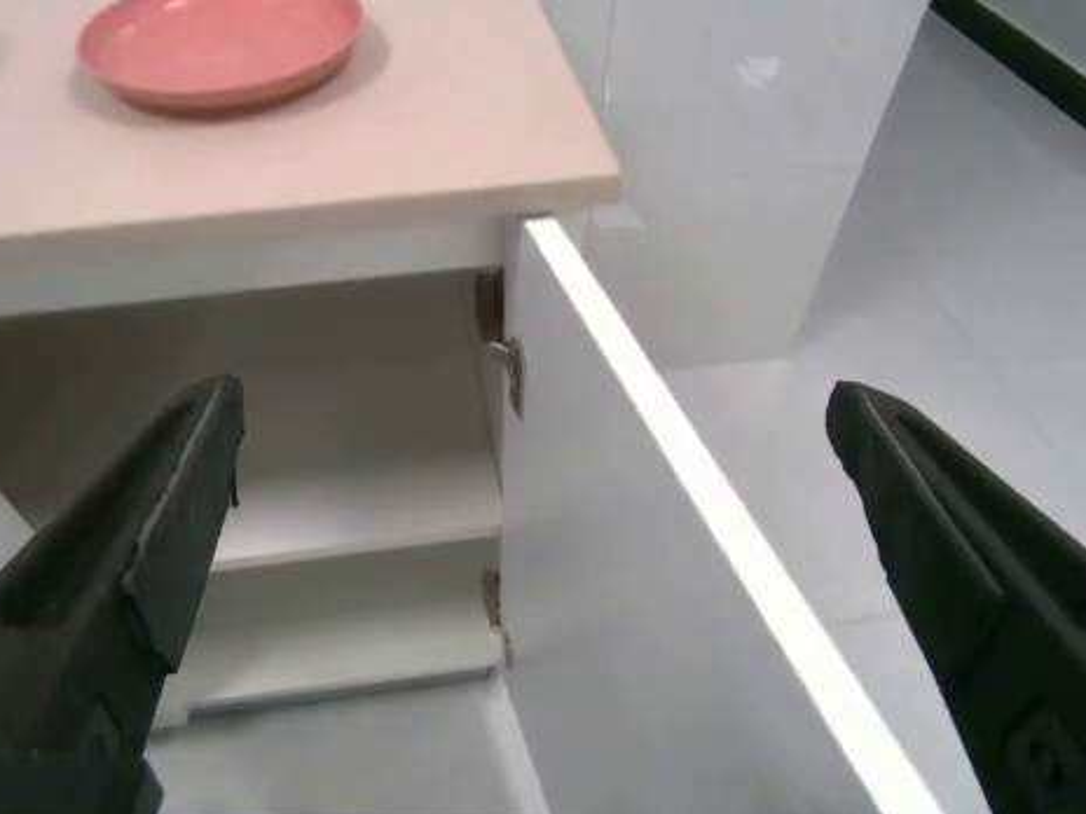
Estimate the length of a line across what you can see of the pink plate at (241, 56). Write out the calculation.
Real span: about 15.1 cm
Edges: (80, 56), (345, 56)
Span in pixels = 345 - 80 = 265 px
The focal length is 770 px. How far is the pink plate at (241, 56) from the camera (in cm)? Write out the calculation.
Distance from the camera = focal length * real span / span in pixels = 770 * 15.1 / 265 = 43.9 cm
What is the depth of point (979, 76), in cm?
185.2
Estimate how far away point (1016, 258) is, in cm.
148.7
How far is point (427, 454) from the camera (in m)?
0.71
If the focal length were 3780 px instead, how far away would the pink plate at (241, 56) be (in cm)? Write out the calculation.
Distance from the camera = focal length * real span / span in pixels = 3780 * 15.1 / 265 = 215.4 cm
